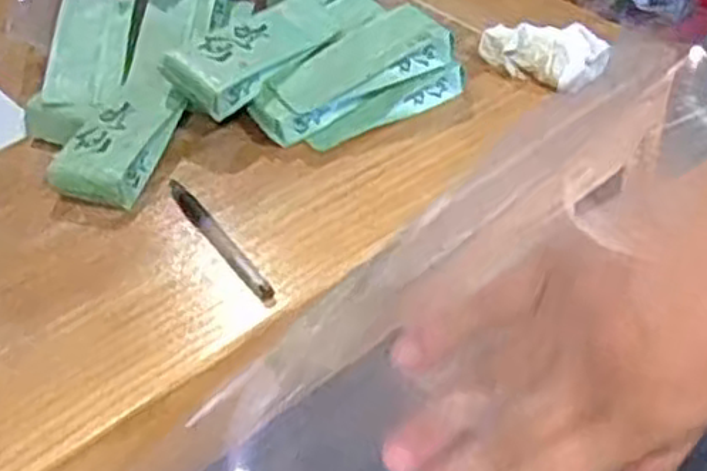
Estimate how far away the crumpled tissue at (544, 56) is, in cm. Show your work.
Edge pixels: (478, 51), (610, 51)
Physical size parallel to the image plane: about 10.3 cm
Apparent size = 610 - 478 = 132 px
Focal length: about 920 px
Depth = focal length * physical size / apparent size = 920 * 10.3 / 132 = 71.8 cm
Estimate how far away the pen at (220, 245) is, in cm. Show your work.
Edge pixels: (169, 182), (273, 299)
Physical size parallel to the image plane: about 10.2 cm
Apparent size = sqrt((273 - 169)^2 + (299 - 182)^2) = 157 px
Depth = focal length * physical size / apparent size = 920 * 10.2 / 157 = 59.8 cm
